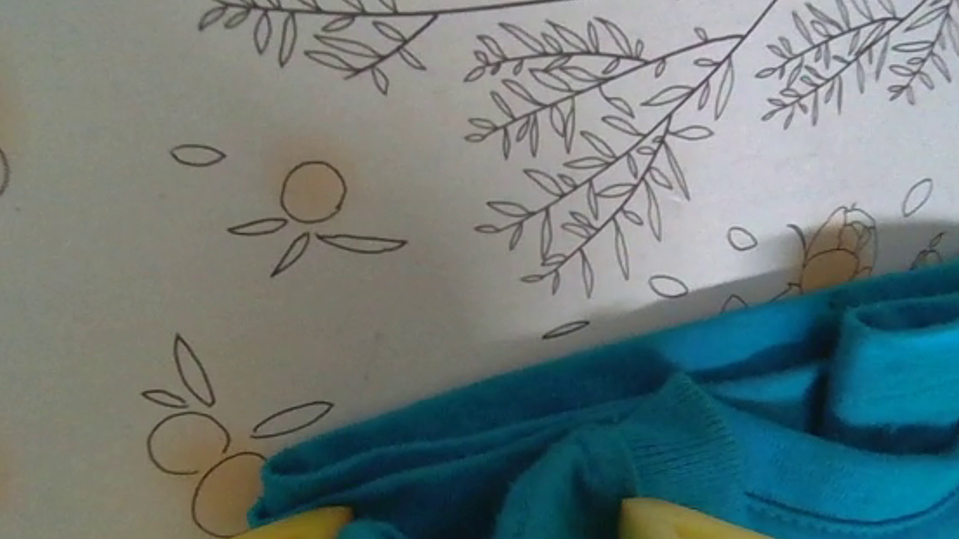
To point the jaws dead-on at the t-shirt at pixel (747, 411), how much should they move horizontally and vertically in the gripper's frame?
4.2 cm to the right, 0.7 cm up.
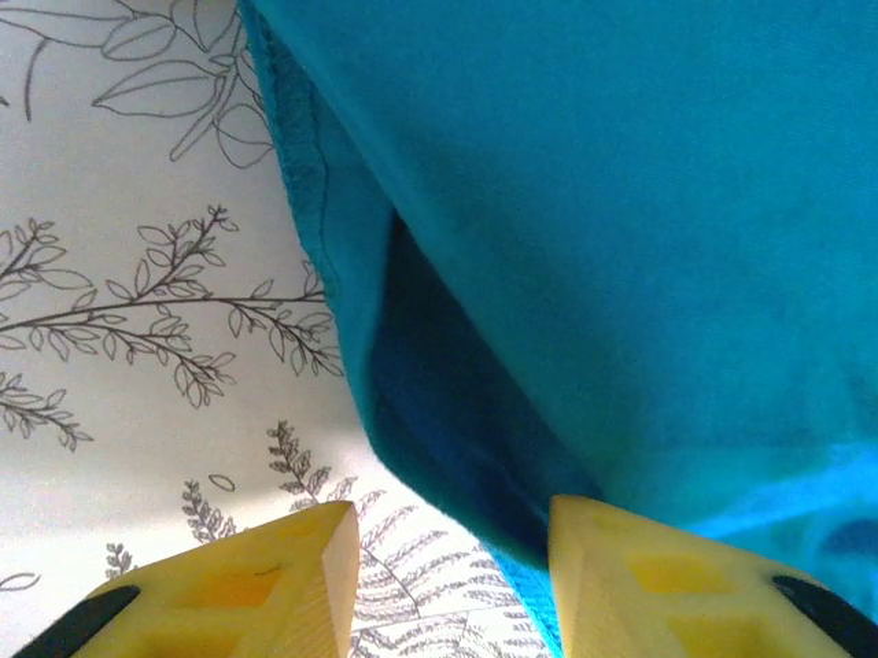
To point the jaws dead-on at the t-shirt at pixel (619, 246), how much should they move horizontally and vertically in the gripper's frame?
3.0 cm to the right, 4.3 cm up.
